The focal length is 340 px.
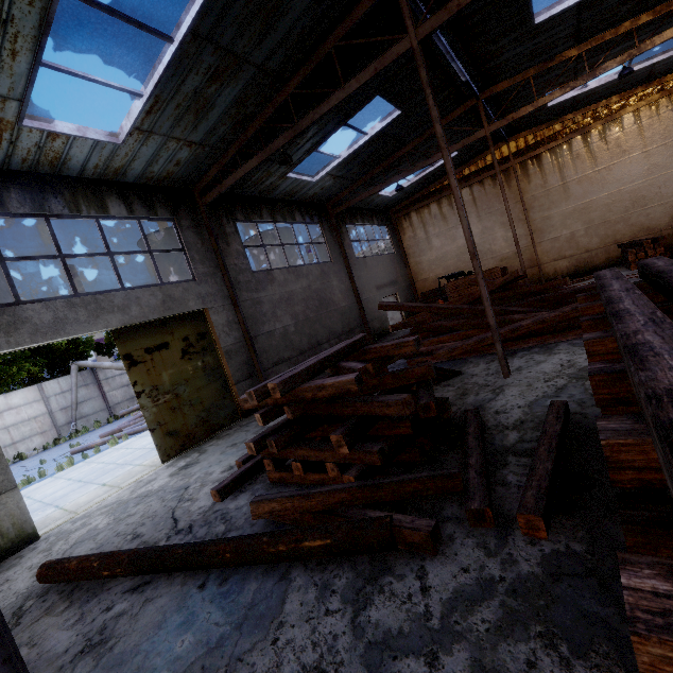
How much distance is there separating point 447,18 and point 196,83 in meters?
5.35

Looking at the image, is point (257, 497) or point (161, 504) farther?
point (161, 504)

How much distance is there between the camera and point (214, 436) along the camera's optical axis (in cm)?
1038

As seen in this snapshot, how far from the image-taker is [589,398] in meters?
5.51

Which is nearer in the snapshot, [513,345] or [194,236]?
[513,345]

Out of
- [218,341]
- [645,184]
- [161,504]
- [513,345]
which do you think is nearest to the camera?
[161,504]

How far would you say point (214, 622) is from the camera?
3.47 m

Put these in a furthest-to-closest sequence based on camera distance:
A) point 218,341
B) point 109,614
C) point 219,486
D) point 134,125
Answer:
point 218,341 > point 134,125 > point 219,486 > point 109,614

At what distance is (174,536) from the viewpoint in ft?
17.7

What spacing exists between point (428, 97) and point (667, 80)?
17.5 m

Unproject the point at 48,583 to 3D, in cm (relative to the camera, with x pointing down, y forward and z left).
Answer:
(368, 505, 430)

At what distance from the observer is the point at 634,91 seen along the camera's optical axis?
53.9 feet

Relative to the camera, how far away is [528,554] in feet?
10.2

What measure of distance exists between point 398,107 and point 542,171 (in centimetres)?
1215

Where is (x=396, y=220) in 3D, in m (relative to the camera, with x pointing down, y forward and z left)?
(-8.37, 24.46, -4.30)

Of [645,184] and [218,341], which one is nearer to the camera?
[218,341]

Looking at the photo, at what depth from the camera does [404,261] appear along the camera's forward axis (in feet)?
81.1

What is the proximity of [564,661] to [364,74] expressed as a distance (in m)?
9.66

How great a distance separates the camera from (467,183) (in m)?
21.3

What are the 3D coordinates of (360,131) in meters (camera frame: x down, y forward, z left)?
(-7.54, 12.47, -0.87)

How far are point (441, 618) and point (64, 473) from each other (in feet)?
47.8

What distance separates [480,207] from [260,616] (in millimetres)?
23203

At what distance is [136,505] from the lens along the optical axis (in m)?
7.07
